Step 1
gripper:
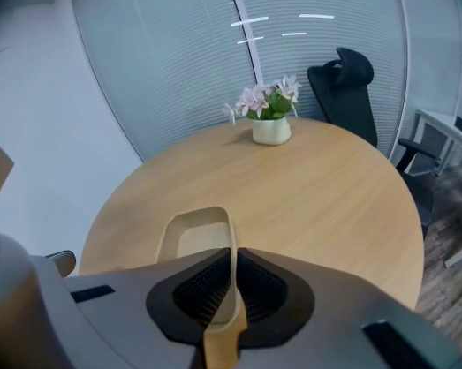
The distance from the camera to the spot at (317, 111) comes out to 54.8 cm.
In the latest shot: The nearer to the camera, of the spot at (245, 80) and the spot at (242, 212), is the spot at (242, 212).
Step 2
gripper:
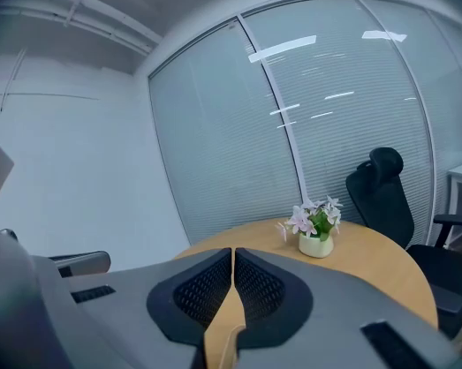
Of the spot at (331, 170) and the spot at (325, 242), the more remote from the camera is the spot at (331, 170).
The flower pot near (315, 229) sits 34.2 cm from the camera.
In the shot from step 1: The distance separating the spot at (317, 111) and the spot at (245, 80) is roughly 39.3 cm.
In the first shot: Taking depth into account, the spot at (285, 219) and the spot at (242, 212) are 7.8 cm apart.
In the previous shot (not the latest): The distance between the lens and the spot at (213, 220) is 21.9 cm.
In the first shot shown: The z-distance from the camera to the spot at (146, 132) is 73.1 cm.
